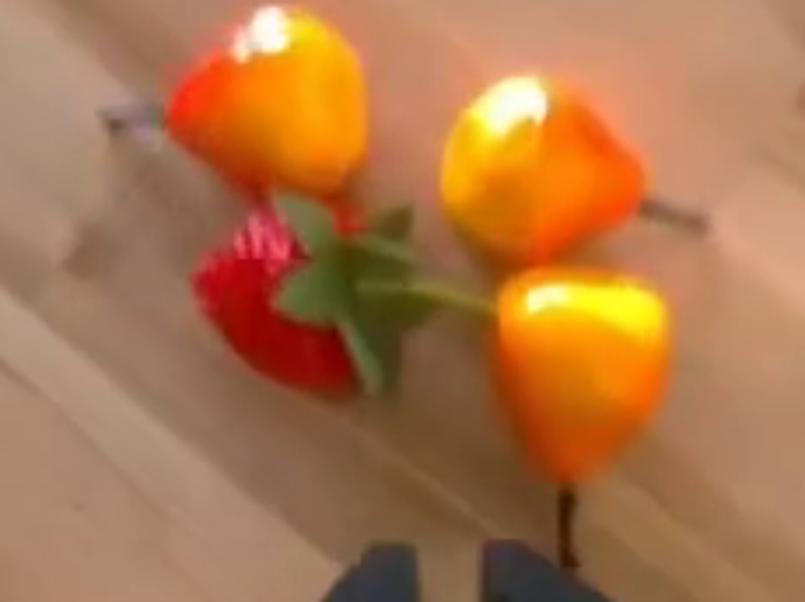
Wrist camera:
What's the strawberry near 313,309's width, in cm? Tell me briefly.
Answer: Around 3.8 centimetres, I'd say.
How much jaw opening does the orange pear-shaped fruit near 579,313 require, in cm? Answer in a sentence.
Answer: I'd estimate 2.6 centimetres.
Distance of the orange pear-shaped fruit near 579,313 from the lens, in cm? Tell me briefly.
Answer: 17.9 centimetres from the camera.
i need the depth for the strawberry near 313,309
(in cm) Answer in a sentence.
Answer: The camera is 17.7 centimetres from the strawberry near 313,309.
